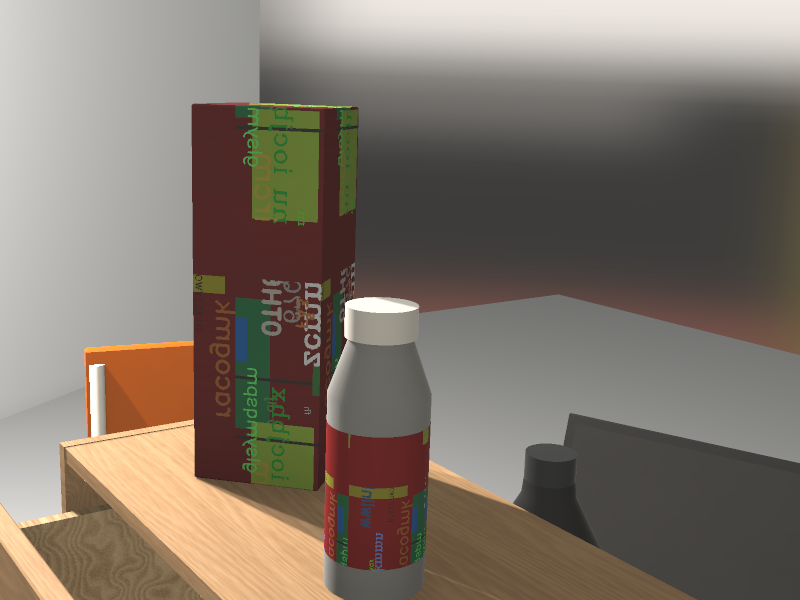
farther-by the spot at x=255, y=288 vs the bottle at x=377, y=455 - 4.3 inches
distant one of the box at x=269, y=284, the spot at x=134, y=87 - the spot at x=134, y=87
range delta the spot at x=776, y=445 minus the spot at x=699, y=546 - 124.2 inches
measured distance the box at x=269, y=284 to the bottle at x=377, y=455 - 5.5 inches
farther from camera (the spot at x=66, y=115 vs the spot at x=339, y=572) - the spot at x=66, y=115
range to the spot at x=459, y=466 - 146.3 inches
